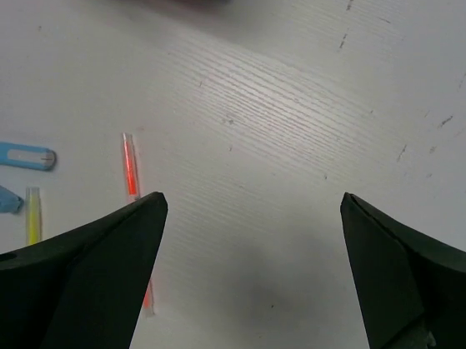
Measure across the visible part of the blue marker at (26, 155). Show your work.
Actual size ≈ 1.9 cm
Opposite edges: (25, 168), (28, 145)
Size in the image = sqrt((28 - 25)^2 + (168 - 145)^2) = 23 px
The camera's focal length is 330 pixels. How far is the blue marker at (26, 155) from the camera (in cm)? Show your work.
Depth = focal length * actual size / size in the image = 330 * 1.9 / 23 = 27.3 cm
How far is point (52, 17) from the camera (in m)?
0.281
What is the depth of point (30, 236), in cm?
27.7
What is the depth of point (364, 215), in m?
0.116
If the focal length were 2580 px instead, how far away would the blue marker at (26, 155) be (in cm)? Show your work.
Depth = focal length * actual size / size in the image = 2580 * 1.9 / 23 = 213.1 cm
